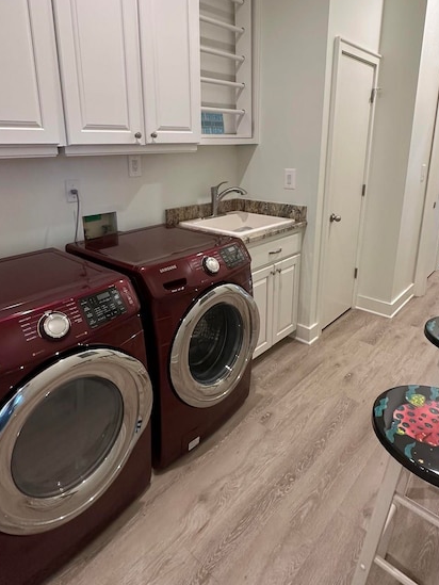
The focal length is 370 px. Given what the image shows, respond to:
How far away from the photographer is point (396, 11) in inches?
97.6

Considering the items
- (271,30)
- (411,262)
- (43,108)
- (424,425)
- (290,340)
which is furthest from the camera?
(411,262)

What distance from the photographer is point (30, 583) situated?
136cm

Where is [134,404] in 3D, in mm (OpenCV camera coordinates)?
(-306, 385, 1408)

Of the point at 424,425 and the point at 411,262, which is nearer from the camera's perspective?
the point at 424,425

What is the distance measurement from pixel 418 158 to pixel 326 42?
1354 mm

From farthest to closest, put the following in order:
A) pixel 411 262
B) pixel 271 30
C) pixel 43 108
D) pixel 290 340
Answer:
pixel 411 262 → pixel 290 340 → pixel 271 30 → pixel 43 108

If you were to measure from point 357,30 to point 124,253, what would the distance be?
219cm

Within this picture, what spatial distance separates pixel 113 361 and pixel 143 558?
770 mm

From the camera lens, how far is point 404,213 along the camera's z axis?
2.92 metres

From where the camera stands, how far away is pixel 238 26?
7.54 feet

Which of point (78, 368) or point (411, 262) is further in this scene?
point (411, 262)

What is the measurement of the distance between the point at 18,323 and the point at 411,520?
5.42 ft

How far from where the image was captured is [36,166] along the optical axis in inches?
65.4

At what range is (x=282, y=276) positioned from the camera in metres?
2.45

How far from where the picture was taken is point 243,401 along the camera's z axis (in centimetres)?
220

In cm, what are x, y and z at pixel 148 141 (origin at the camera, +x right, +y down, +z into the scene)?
(-34, -74, 171)

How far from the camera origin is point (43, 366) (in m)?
1.10

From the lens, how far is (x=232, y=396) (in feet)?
6.74

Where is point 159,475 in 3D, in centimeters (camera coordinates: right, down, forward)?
(-27, 80, 181)

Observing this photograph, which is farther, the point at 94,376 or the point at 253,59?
the point at 253,59

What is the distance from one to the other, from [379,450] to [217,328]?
97cm

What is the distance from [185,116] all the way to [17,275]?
1.12 meters
